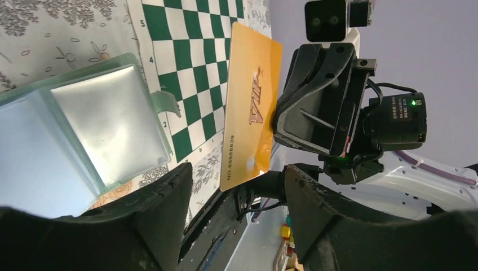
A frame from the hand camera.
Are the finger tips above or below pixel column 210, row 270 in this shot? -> above
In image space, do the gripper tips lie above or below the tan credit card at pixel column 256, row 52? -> below
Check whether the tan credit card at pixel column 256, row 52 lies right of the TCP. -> yes
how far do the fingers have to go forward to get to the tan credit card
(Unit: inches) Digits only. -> 1.5
